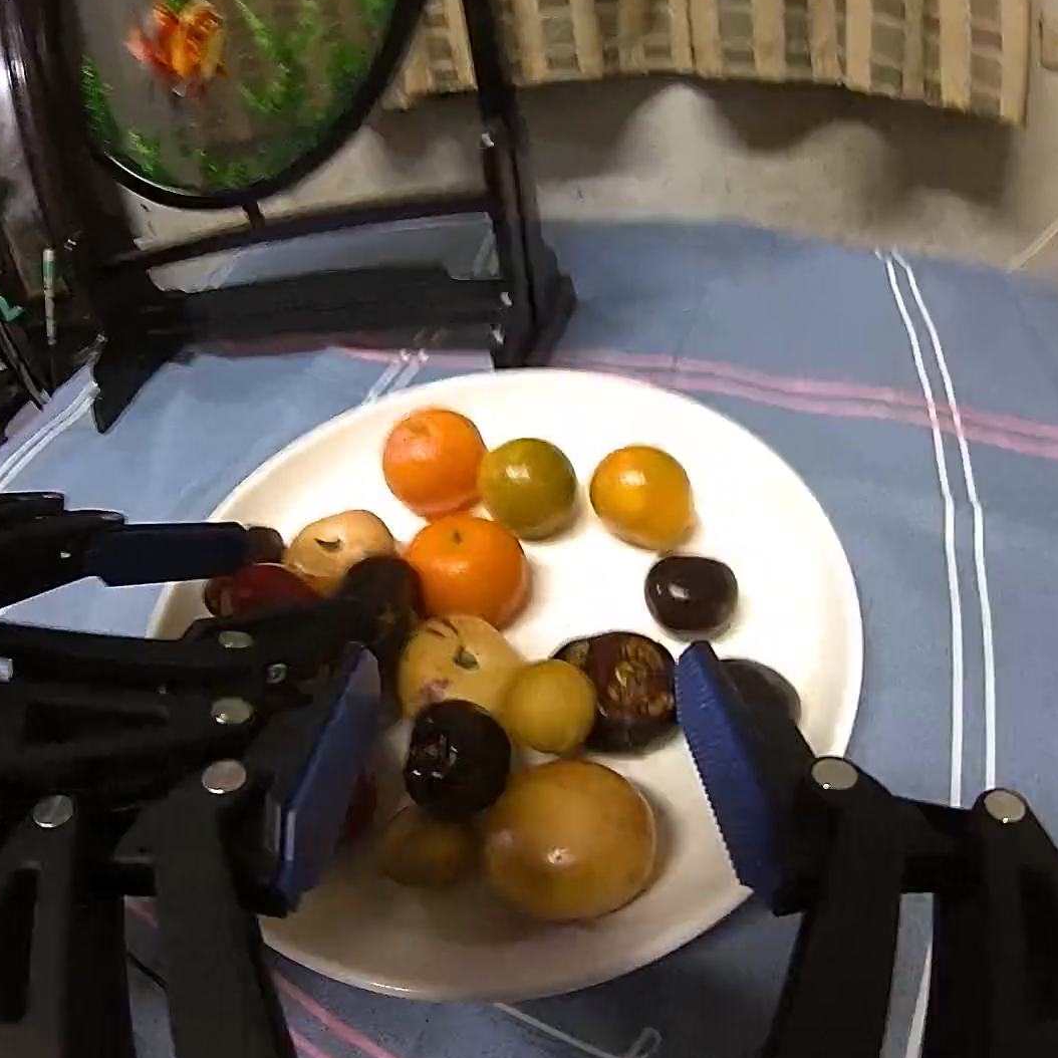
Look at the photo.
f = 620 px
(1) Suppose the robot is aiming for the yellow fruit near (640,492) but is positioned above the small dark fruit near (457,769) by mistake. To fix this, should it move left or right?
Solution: right
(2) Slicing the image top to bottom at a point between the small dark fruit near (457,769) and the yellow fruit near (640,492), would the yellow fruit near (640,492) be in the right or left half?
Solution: right
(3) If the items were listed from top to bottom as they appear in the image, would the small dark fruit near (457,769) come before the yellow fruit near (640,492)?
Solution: no
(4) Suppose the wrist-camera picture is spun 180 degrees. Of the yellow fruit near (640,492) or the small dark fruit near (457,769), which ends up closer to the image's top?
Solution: the small dark fruit
